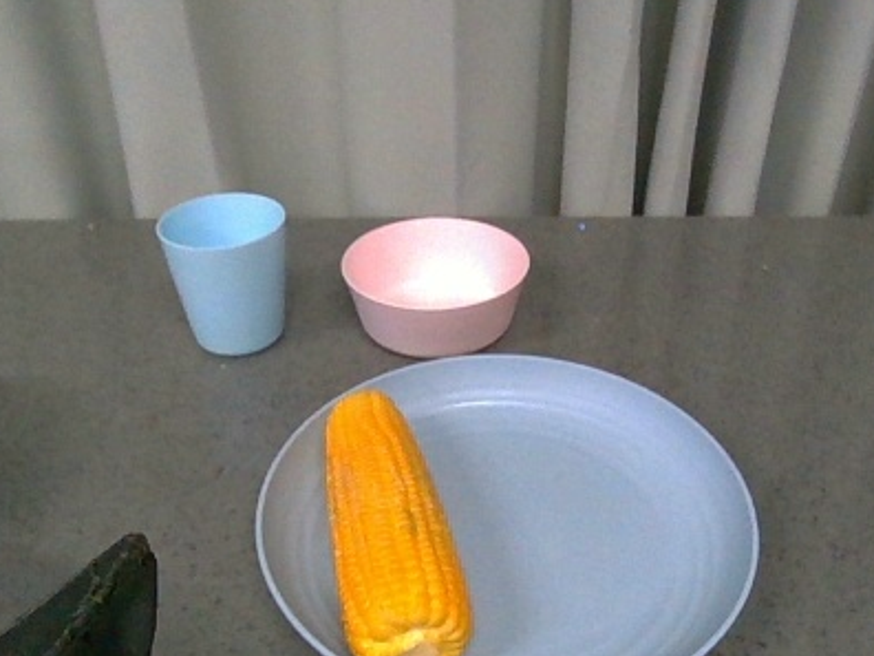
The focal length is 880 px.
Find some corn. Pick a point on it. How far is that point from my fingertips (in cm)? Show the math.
Where the fingertips would meet: at (513, 554), depth ≈ 10.0 cm
Corn: at (407, 612), depth ≈ 33.1 cm
Ahead = object depth - fingertip depth = 33.1 - 10.0 = 23.1 cm
Right of the fingertips ≈ -2.2 cm
Down from the fingertips ≈ 7.4 cm
Distance = √(ahead² + right² + down²) = √(23.1² + (-2.2)² + 7.4²) = 24.4 cm
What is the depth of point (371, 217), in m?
0.726
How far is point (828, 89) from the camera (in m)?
0.667
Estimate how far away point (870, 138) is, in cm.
71.6
